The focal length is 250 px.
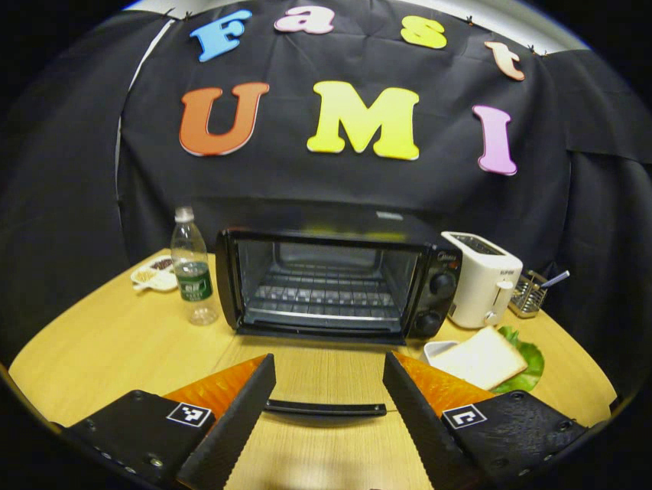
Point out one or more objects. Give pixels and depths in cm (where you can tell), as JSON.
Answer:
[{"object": "plastic water bottle", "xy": [193, 269]}, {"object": "electric oven", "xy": [331, 284], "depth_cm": 46.6}, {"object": "small plate", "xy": [154, 276], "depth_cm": 46.0}, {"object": "pale wooden table", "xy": [101, 348]}, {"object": "small white dish", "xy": [436, 348], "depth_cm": 29.2}, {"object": "small wire basket", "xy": [528, 295]}]

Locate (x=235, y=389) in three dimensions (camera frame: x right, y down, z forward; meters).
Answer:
(-0.043, 0.076, 0.090)

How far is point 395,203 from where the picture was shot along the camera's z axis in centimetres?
68.0

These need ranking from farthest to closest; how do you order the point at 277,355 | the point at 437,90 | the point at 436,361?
the point at 437,90 > the point at 277,355 > the point at 436,361

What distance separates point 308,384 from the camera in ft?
0.880

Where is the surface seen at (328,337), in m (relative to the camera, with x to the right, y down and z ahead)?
(0.003, 0.153, 0.334)

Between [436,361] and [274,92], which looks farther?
[274,92]

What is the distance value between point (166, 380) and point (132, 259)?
0.699 m

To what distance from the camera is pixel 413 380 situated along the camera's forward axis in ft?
0.317

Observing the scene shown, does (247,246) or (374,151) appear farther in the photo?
(374,151)

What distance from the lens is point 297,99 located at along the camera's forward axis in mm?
609

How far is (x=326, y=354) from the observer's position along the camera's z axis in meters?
0.326

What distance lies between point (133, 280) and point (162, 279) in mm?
79

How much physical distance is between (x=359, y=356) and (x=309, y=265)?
266mm

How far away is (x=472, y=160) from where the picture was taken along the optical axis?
2.037ft

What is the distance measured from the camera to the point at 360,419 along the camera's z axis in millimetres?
208

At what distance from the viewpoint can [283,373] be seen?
0.934 feet

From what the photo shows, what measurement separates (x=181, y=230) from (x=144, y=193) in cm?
58.0
